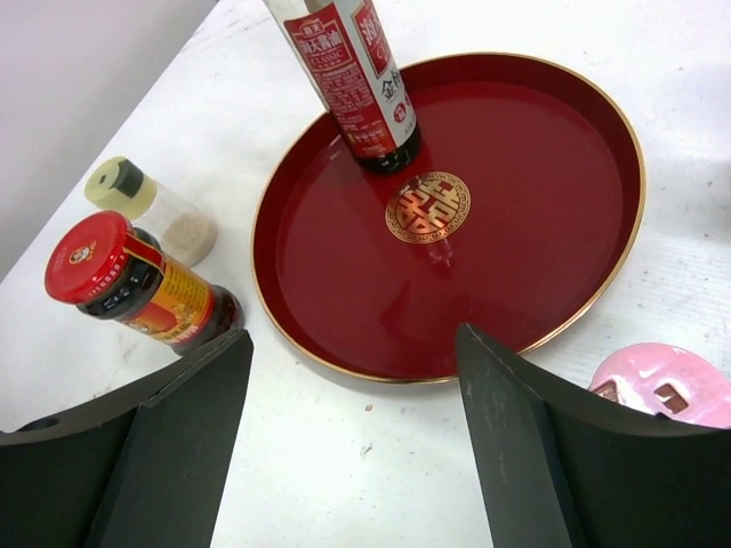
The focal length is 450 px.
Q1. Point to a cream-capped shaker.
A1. [154, 206]

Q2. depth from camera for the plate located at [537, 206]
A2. 0.327 m.

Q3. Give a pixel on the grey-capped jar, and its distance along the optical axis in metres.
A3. I don't see a grey-capped jar.

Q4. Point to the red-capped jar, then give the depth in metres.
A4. [126, 280], 0.278 m

